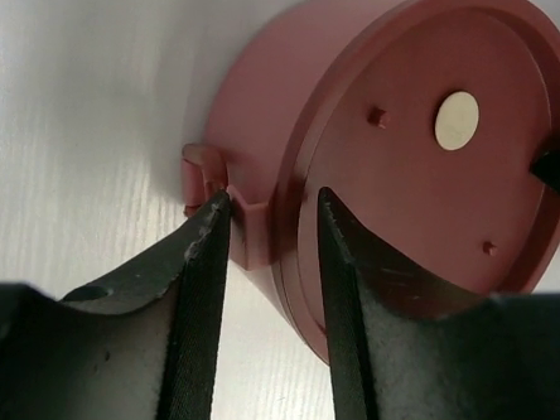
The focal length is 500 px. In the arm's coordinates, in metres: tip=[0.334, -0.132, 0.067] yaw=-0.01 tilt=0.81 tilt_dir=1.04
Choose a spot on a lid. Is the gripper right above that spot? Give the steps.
Lid: pixel (428, 120)
Where the gripper would land: (268, 200)
Gap right in the picture ≈ 0.061 m
Gap up in the picture ≈ 0.020 m
Picture right, in the arm's axes = (cos(yaw), sin(yaw)) = (cos(-0.01), sin(-0.01)) = (1.000, -0.010)
Picture up, in the arm's axes = (-sin(yaw), cos(yaw)) = (0.010, 1.000)
Move = gap right · picture right + gap up · picture up = 0.061 · (1.000, -0.010) + 0.020 · (0.010, 1.000) = (0.061, 0.019) m
Target = tip + move = (0.334, -0.132) + (0.061, 0.019) = (0.395, -0.113) m
Length of the move = √(0.061² + 0.019²) = 0.064 m
Lined up (within 0.02 m)? 0.064 ≥ 0.02, so no
